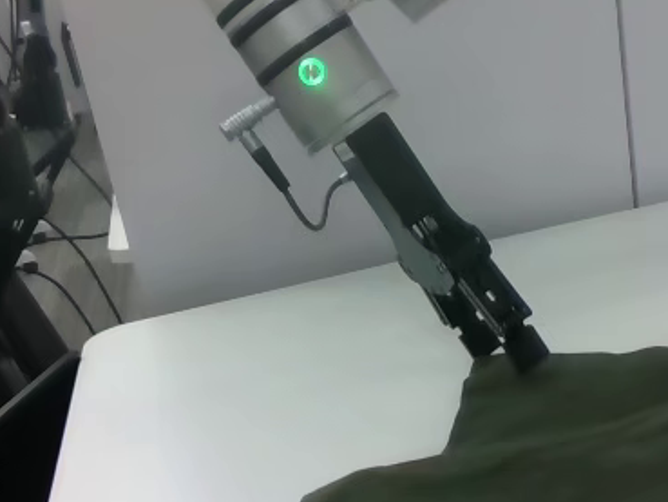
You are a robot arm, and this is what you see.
(1) Between the spot at (125,131) and the spot at (69,486), which is further from where the shot was taken?
Solution: The spot at (125,131).
(2) What's the distance to the spot at (22,187) from the camera position?
Solution: 154.1 centimeters.
(3) Does the gap between the lens and the spot at (172,218) exceed 65 centimeters? Reply YES or NO.
Solution: YES.
